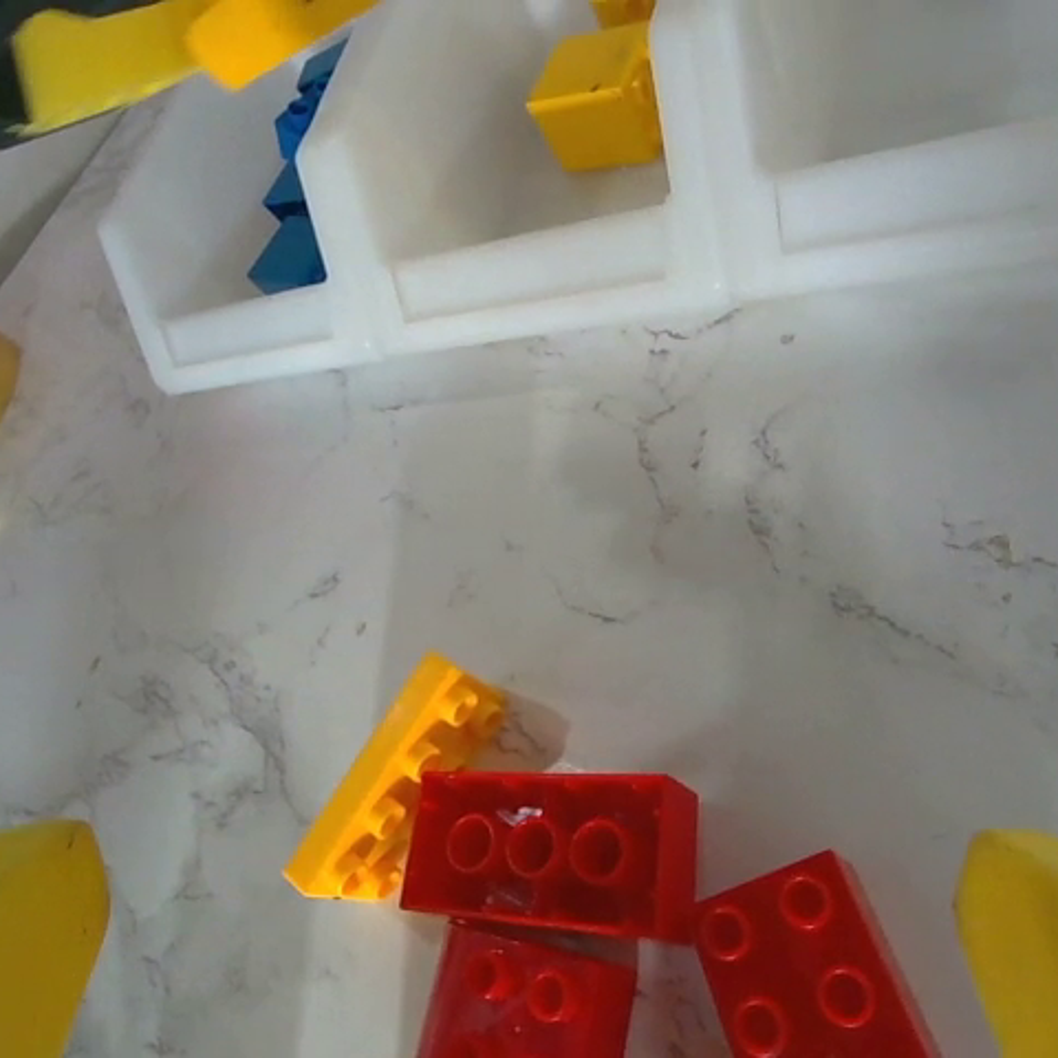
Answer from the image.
Reading the picture as a north-up map, is the longer red lego at [587, 854] further south than the yellow brick at [594, 109]?
Answer: Yes.
If this picture were rotated 90 degrees counterclockwise, which of the longer red lego at [587, 854] or the yellow brick at [594, 109] would be further left?
Answer: The yellow brick.
